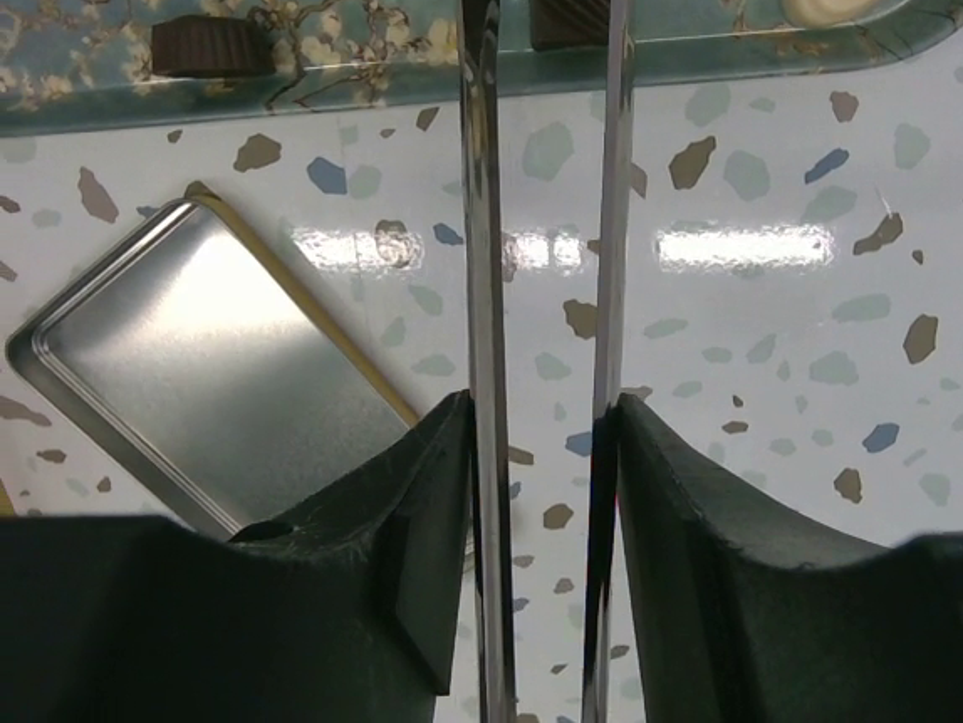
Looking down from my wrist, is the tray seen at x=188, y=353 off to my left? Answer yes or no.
Yes
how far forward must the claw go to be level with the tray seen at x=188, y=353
3.2 inches more.
